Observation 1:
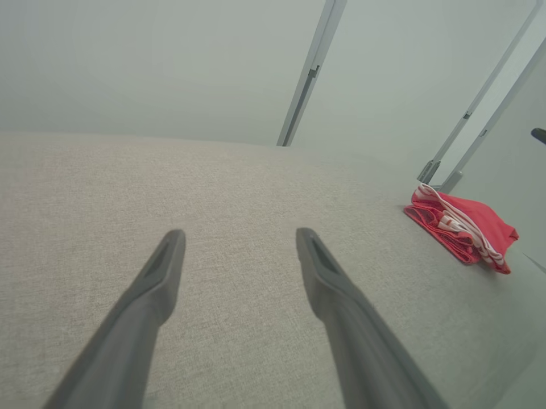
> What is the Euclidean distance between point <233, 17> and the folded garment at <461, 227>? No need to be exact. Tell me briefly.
Roughly 64 cm in a straight line.
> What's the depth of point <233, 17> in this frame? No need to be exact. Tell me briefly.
66 cm, roughly.
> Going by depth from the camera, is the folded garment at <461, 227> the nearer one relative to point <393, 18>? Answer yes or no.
Yes.
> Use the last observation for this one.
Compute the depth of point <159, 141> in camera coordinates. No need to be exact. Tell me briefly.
Roughly 43 cm from the viewpoint.
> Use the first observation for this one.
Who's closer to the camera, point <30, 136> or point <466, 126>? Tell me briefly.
Pretty sure it's point <30, 136>.
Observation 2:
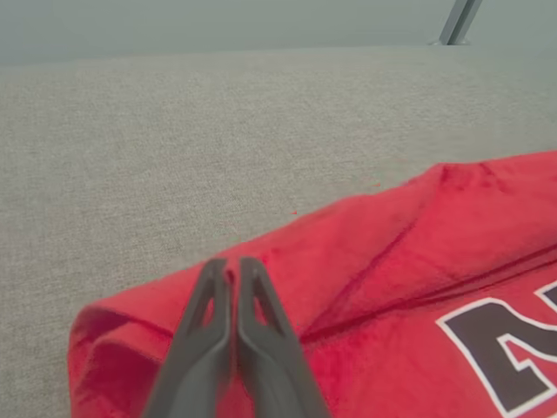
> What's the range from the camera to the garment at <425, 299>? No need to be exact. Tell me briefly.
Maybe 18 cm.
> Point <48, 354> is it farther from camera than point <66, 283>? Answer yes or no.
No.
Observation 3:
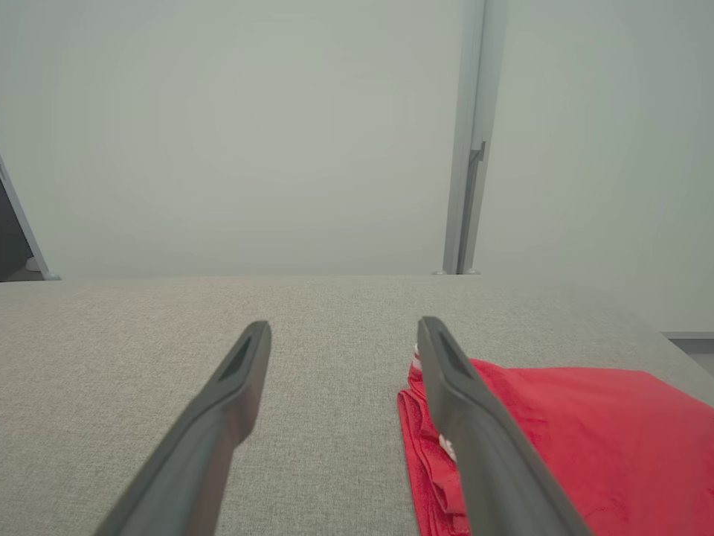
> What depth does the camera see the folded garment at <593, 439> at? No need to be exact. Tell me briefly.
It's 20 cm away.
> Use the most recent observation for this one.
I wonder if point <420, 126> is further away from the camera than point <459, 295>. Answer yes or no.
Yes.
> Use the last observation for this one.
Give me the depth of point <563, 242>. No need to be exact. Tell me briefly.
Somewhere near 79 cm.
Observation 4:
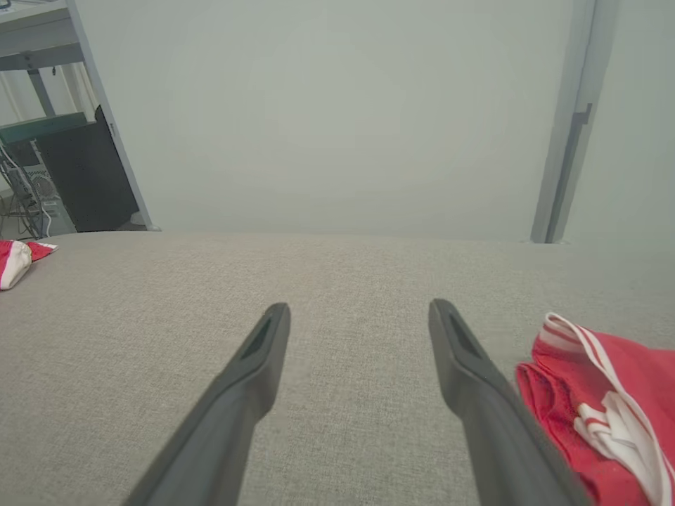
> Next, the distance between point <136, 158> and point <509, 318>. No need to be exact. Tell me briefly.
~92 cm
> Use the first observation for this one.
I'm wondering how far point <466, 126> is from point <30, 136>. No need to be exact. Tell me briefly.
Best guess: 167 cm.
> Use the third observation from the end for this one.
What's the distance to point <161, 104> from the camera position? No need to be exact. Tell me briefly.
I'd estimate 26 cm.
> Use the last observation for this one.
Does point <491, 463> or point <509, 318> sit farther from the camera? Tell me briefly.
Point <509, 318> is further away.
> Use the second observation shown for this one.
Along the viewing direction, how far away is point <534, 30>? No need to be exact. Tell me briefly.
Somewhere near 90 cm.
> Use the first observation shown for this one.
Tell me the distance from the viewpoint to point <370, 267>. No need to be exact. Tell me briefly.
The depth is 31 cm.
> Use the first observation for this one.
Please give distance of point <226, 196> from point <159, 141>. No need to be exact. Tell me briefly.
roughly 18 cm
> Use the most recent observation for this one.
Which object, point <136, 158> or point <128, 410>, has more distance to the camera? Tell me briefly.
Farther: point <136, 158>
